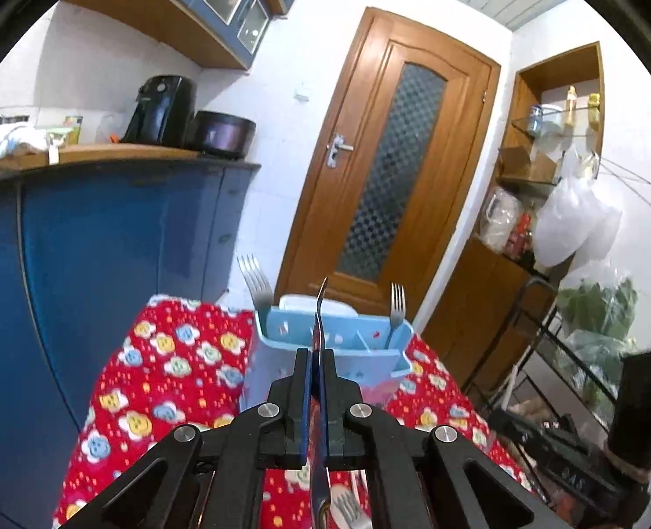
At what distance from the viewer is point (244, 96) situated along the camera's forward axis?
123.5 centimetres

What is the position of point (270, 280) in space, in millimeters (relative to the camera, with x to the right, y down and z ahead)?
(-323, 96, 1578)

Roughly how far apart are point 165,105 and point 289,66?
80.0 cm

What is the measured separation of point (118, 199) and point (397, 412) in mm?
672

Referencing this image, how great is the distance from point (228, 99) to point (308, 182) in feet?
2.218

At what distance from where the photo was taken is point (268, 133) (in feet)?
4.296

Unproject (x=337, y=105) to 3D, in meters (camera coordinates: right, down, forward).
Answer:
(0.066, -0.824, 1.233)

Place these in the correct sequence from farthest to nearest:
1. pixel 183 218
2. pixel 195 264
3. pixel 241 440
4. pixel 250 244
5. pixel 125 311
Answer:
1. pixel 250 244
2. pixel 195 264
3. pixel 183 218
4. pixel 125 311
5. pixel 241 440

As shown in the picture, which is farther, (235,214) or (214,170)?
(235,214)

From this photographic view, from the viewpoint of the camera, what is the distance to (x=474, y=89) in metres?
1.145

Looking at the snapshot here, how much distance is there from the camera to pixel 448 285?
4.479 feet

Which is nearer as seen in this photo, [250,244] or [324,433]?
[324,433]

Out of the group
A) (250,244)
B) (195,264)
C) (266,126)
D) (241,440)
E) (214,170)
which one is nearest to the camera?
(241,440)

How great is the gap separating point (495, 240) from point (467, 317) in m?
0.397

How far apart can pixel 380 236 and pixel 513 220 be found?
0.716 meters

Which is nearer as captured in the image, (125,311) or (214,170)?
(125,311)

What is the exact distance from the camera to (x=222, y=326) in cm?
41.6

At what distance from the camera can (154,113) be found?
2.227 ft

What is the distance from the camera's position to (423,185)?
1356 millimetres

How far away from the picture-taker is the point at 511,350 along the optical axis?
750 mm

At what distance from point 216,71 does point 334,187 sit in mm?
992

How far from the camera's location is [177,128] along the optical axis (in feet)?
2.573

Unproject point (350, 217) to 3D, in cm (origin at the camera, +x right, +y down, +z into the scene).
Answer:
(13.3, -24.9, 142.4)
